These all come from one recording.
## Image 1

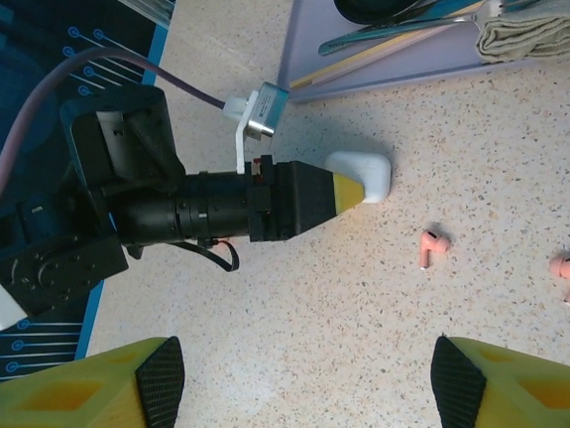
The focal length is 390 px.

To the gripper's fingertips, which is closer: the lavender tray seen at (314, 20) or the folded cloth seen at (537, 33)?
folded cloth

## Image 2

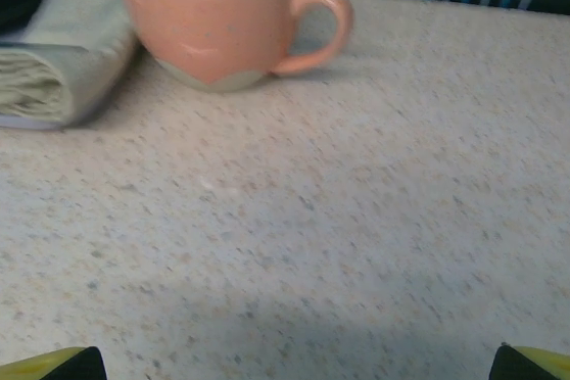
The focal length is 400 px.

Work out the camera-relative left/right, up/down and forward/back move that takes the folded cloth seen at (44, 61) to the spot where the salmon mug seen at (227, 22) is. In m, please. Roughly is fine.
right 0.09, up 0.03, forward 0.01

